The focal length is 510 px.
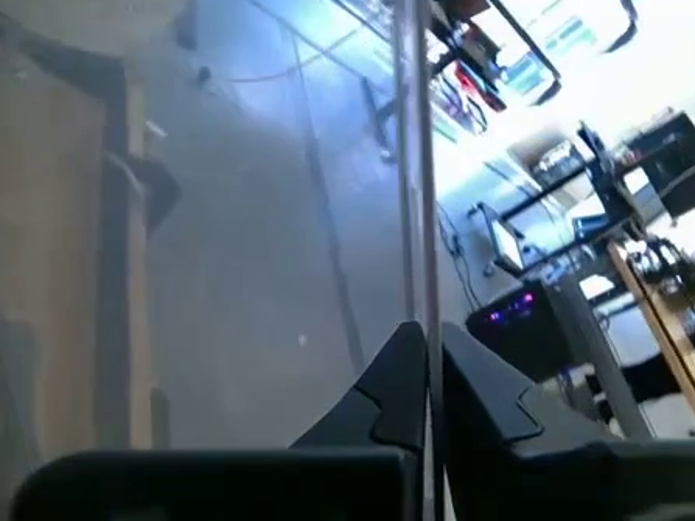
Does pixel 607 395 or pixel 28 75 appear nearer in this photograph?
pixel 28 75

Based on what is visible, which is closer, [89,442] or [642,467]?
[642,467]

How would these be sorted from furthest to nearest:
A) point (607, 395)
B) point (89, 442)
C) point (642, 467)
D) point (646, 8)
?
1. point (646, 8)
2. point (607, 395)
3. point (89, 442)
4. point (642, 467)

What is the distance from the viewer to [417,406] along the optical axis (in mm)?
68

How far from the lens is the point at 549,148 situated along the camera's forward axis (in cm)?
442.0

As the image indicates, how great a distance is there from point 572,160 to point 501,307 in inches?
70.72

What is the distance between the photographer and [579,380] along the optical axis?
10.204ft

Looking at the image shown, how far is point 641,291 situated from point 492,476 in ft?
10.30

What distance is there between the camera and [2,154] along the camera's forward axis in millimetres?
443

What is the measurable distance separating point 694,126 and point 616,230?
2.577 feet

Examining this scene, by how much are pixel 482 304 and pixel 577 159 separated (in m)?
1.63

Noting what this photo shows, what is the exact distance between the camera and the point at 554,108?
13.897 ft

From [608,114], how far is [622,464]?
4.89 meters

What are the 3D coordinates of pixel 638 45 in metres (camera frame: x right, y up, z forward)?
(2.335, 1.725, 3.872)

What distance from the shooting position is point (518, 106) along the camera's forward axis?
4.22 meters

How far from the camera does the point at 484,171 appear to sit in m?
4.27

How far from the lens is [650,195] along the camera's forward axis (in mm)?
3166

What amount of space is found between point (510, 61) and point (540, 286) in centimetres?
219.6

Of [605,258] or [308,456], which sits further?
[605,258]

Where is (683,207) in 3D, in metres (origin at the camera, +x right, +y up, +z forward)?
(2.143, 0.338, 3.065)

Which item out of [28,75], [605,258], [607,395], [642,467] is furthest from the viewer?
[605,258]

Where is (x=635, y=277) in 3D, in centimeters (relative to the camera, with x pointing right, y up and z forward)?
(166.1, -9.9, 279.9)

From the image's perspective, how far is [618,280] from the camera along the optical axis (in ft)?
10.47
